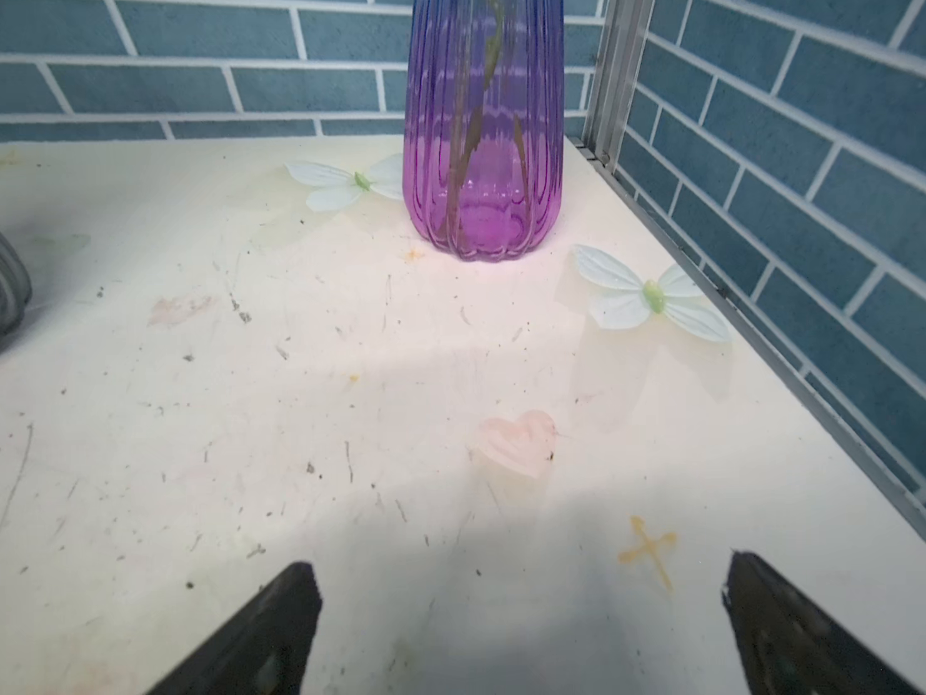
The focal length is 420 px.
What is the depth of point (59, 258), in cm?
24.8
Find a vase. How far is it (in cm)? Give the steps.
Position in the image: (487, 34)
Edge pixels: (406, 100), (563, 103)
Size in the image = √((563 - 406)² + (103 - 100)²) = 157 px
Physical size ≈ 9.1 cm
Distance from the camera = focal length × physical size / size in the image = 420 × 9.1 / 157 = 24.3 cm
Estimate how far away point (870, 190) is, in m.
0.26
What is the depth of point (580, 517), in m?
0.17
